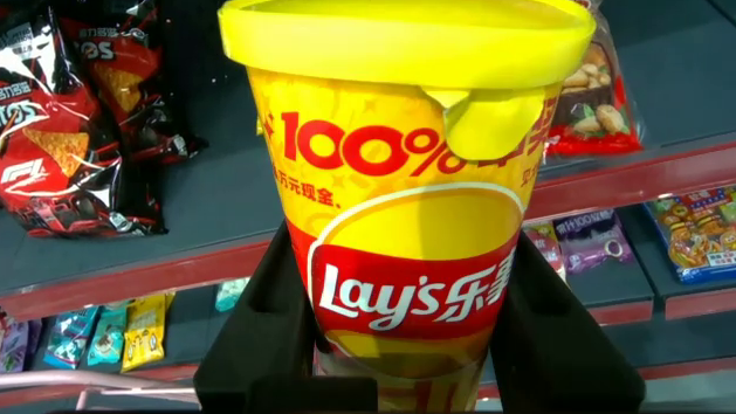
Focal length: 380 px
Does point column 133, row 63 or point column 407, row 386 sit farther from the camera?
point column 133, row 63

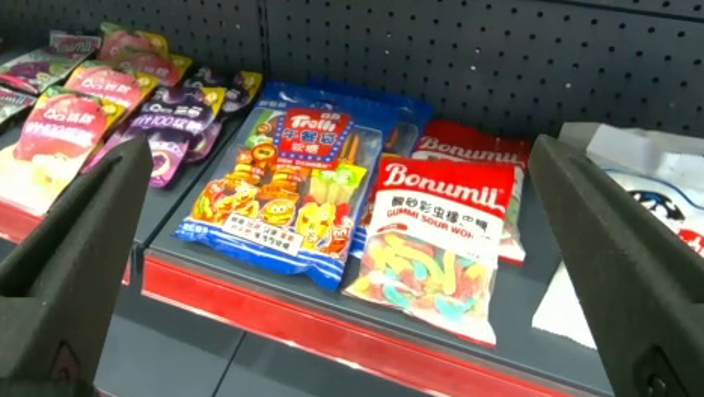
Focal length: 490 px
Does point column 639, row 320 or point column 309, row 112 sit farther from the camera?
point column 309, row 112

